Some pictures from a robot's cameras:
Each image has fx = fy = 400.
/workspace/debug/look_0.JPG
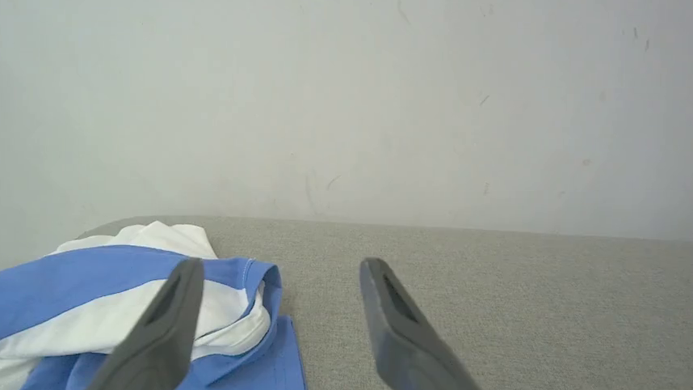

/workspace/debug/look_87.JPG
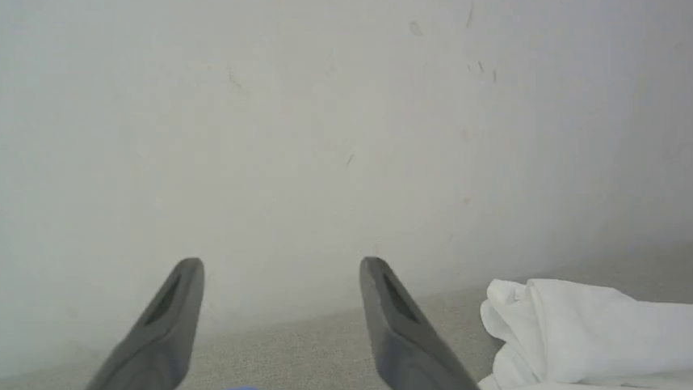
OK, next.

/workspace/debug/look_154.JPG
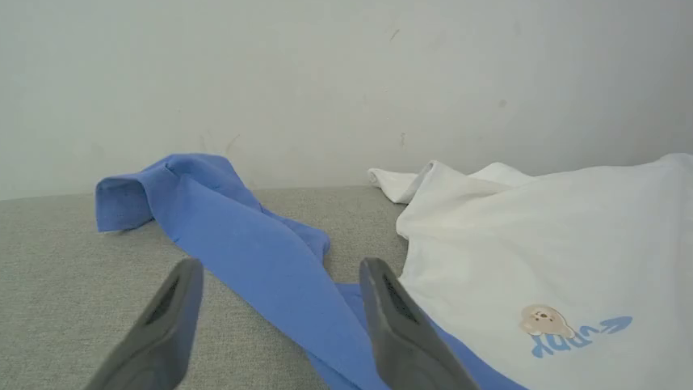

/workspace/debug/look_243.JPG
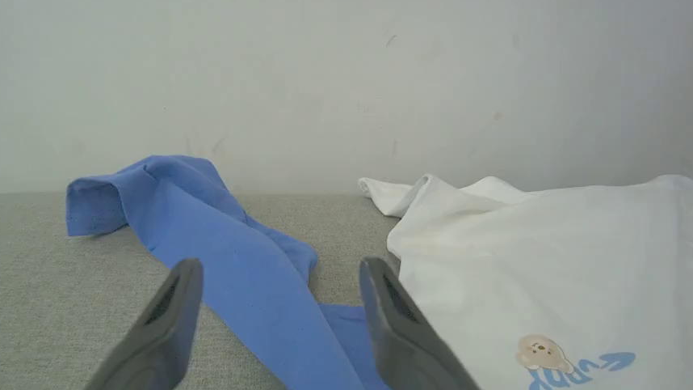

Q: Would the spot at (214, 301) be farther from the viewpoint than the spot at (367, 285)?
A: Yes
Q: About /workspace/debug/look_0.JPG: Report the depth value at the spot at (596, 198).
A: Maybe 628 mm.
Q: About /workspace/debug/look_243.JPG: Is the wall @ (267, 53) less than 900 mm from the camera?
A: Yes
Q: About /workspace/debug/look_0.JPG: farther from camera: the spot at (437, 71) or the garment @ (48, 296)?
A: Farther: the spot at (437, 71)
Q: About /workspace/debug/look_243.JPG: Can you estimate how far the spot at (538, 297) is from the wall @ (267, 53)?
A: Just about 366 mm.
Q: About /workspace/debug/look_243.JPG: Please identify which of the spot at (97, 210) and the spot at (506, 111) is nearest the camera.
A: The spot at (97, 210), I think.
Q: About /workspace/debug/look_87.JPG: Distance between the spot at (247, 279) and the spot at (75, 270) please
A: 212 mm or so.
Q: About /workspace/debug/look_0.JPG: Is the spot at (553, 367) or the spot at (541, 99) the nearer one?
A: The spot at (553, 367) is nearer the lens.
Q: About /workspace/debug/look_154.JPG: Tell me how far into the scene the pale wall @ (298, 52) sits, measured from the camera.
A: Approximately 481 mm.
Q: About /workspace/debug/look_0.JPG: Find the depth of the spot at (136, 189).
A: 659 mm.
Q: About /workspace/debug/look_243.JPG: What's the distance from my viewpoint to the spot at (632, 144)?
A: Depth: 604 mm.
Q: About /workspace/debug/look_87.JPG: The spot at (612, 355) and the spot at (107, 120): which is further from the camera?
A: The farther one is the spot at (107, 120).
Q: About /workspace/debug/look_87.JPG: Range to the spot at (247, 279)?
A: About 511 mm.
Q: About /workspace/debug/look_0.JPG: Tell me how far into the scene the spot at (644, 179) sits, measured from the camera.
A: 611 mm.
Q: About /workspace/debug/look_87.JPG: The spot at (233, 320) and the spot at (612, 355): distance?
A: Somewhere around 425 mm.
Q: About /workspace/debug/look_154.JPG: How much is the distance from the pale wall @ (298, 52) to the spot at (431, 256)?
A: That's roughly 319 mm.
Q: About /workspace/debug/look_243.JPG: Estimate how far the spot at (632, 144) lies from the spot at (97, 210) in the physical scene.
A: 673 mm
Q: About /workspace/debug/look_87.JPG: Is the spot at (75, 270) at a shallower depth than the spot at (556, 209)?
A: Yes
